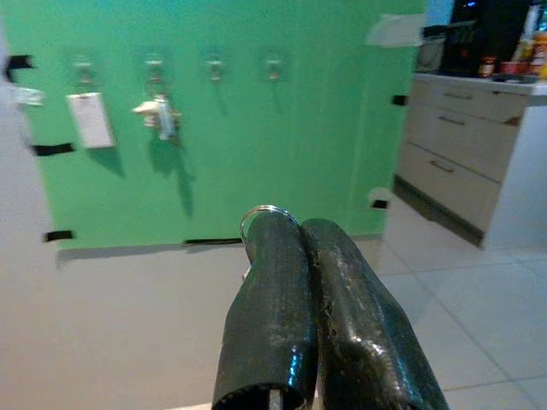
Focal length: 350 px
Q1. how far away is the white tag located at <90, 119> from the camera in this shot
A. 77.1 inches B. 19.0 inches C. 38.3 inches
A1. B

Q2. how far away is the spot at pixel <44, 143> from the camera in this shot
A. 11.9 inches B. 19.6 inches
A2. B

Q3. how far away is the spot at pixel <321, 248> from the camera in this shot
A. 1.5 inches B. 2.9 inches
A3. B

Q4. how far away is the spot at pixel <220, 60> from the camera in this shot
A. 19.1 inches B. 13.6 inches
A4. A

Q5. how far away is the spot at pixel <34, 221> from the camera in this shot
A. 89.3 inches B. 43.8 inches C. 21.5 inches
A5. C

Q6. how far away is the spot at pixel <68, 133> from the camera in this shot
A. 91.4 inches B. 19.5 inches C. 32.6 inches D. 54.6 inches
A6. B

